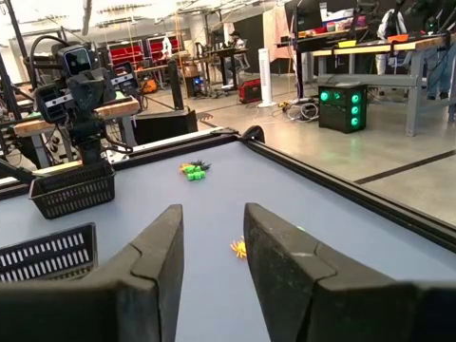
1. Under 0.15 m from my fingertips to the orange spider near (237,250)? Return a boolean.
False
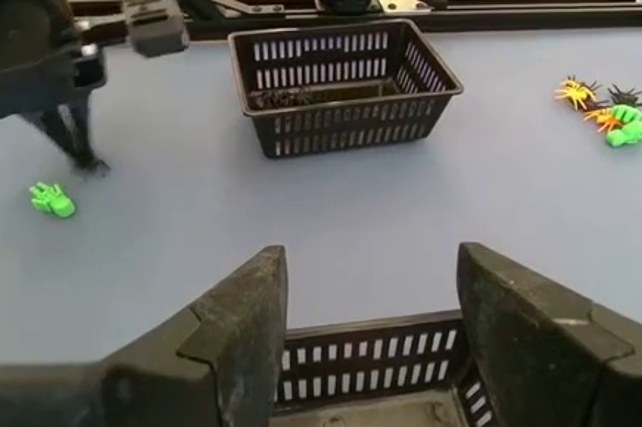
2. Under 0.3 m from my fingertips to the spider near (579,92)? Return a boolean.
False
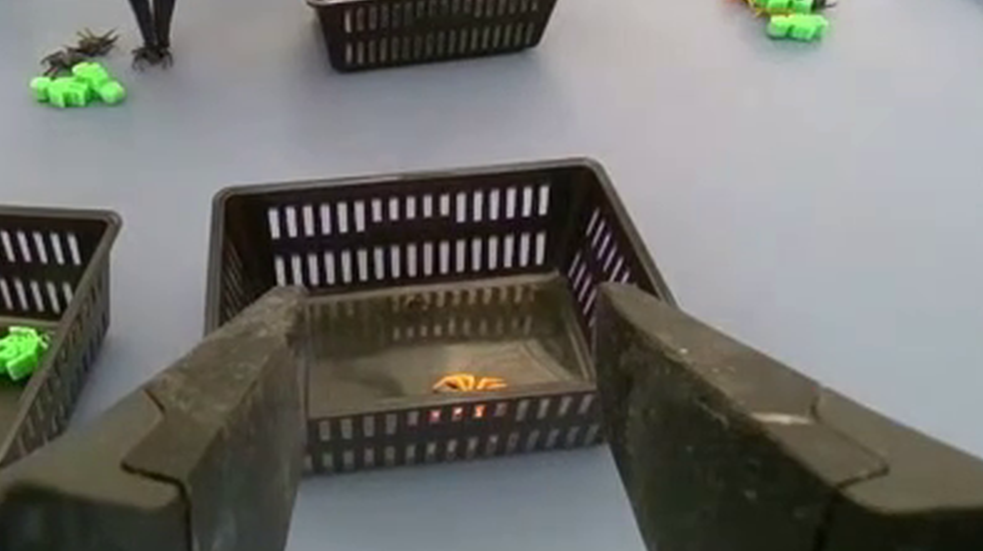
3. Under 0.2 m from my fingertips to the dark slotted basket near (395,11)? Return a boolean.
False
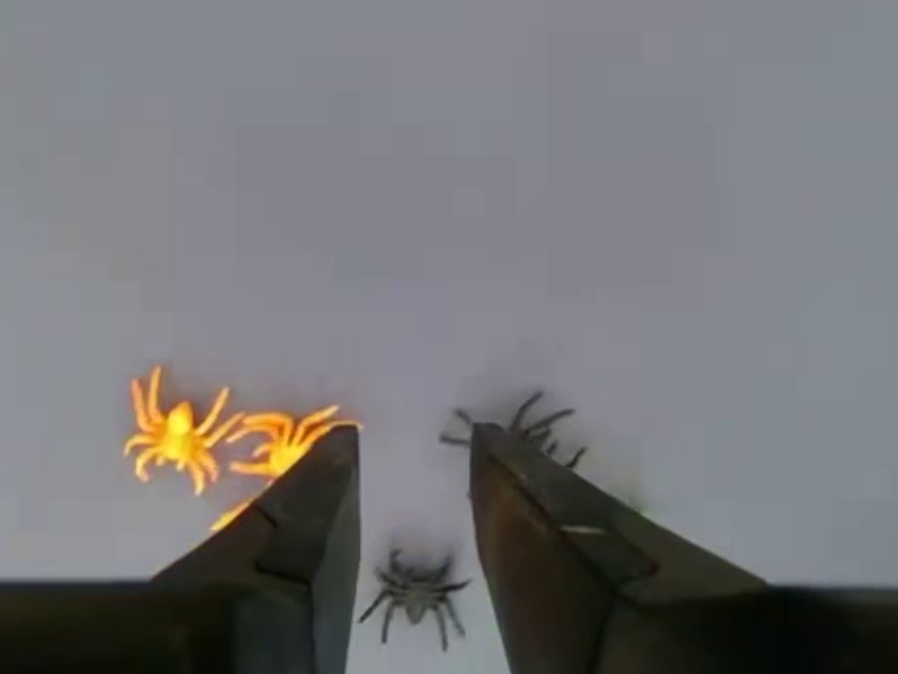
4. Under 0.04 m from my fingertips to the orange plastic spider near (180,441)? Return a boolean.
False
